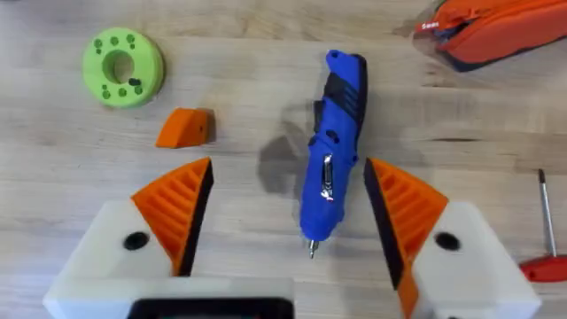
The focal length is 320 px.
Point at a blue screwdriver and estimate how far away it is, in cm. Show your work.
Pixel: (339, 110)
Edge pixels: (309, 152), (357, 159)
Size in pixels = sqrt((357 - 309)^2 + (159 - 152)^2) = 49 px
Real size ≈ 5.1 cm
Distance = focal length * real size / size in pixels = 320 * 5.1 / 49 = 33.3 cm
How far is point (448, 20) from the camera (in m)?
0.299
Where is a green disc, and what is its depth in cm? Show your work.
Pixel: (119, 42)
Edge pixels: (82, 67), (162, 67)
Size in pixels = 162 - 82 = 80 px
Real size ≈ 9.0 cm
Distance = focal length * real size / size in pixels = 320 * 9.0 / 80 = 36.0 cm
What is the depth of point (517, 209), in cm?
37.1
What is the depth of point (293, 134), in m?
0.379
